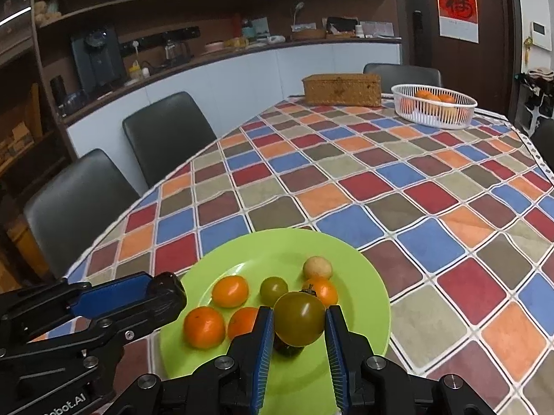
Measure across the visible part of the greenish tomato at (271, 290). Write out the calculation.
Physical size ≈ 3.0 cm
Edges: (261, 301), (282, 279)
Size in pixels = sqrt((282 - 261)^2 + (301 - 279)^2) = 30 px
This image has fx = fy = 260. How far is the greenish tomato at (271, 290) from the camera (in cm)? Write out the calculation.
Distance from the camera = focal length * physical size / size in pixels = 260 * 3.0 / 30 = 26.0 cm
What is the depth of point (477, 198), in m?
0.341
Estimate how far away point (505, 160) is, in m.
0.429
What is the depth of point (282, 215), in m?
0.364
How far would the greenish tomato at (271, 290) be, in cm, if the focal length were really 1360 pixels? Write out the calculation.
Distance from the camera = focal length * physical size / size in pixels = 1360 * 3.0 / 30 = 136.0 cm
